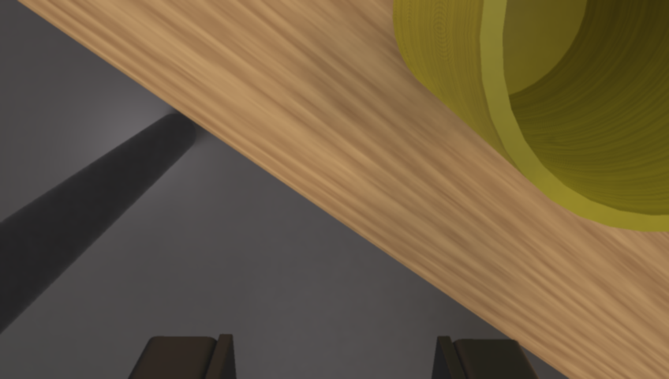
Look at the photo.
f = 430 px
**Question:** From where this photo was taken, how far away is the spot at pixel 469,184?
**Answer:** Roughly 0.172 m from the viewpoint.

**Question:** From where this photo was taken, how far away is the spot at pixel 173,329?
**Answer:** Roughly 1.208 m.

**Question:** Please identify which of the spot at pixel 108,3 and the spot at pixel 138,253 is nearest the camera.
**Answer:** The spot at pixel 108,3 is the nearer one.

**Question:** So how far is the spot at pixel 360,350 from the spot at pixel 309,242?
**Answer:** Looks like 0.381 m.

